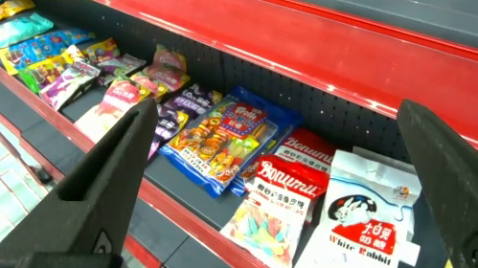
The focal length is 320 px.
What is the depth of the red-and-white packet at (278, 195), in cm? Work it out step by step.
Physical span ≈ 16.5 cm
Edges: (253, 256), (292, 162)
Apparent span = √((292 − 253)² + (256 − 162)²) = 102 px
Depth = focal length × physical span / apparent span = 320 × 16.5 / 102 = 51.8 cm
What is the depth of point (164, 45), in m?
0.855
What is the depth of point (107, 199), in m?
0.083
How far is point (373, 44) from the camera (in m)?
0.152
